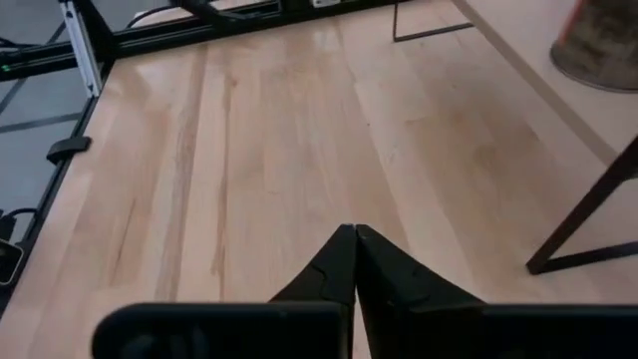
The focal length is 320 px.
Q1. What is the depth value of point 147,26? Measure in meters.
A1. 0.640 meters

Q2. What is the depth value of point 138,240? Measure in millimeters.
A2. 363 millimeters

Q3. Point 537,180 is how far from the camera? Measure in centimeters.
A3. 34.3 centimeters

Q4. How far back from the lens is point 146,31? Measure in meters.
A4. 0.629 meters

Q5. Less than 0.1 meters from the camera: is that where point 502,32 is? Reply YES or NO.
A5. NO

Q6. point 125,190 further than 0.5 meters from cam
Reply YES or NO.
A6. NO

